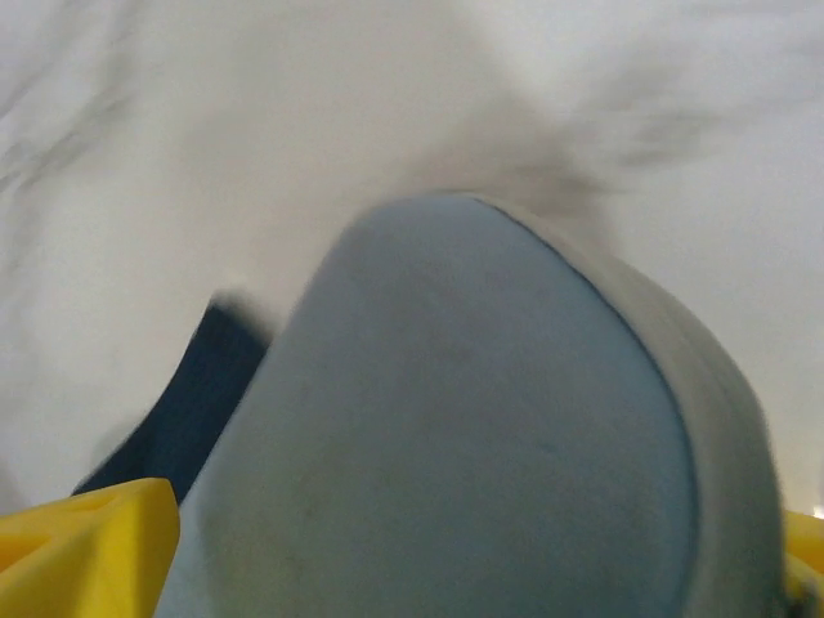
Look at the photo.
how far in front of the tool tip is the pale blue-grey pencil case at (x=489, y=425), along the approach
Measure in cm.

About 0.6 centimeters.

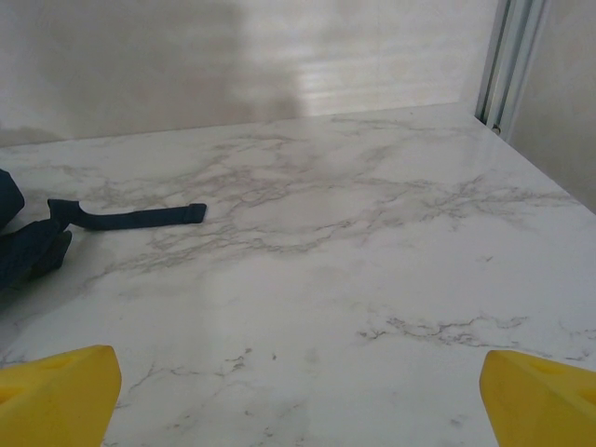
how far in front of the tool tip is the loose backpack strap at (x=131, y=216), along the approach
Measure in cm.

About 22.2 centimeters.

